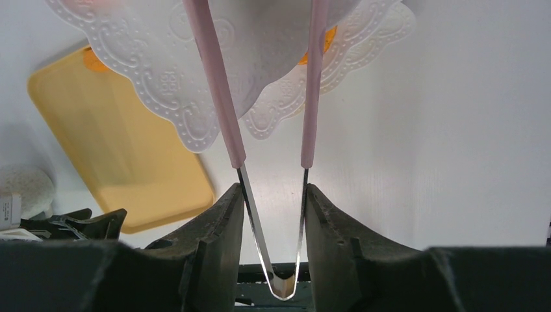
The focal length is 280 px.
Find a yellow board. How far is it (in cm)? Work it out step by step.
Pixel: (142, 175)
Opposite edges: (68, 56), (174, 220)
Apparent size = sqrt((174 - 68)^2 + (220 - 56)^2) = 195 px
Physical size: about 31.2 cm
Depth = focal length * physical size / apparent size = 280 * 31.2 / 195 = 44.8 cm
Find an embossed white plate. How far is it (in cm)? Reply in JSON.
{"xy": [136, 29], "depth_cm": 15.1}
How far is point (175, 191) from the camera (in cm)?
48.3
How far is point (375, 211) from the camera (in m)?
0.447
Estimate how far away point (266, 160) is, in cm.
44.0
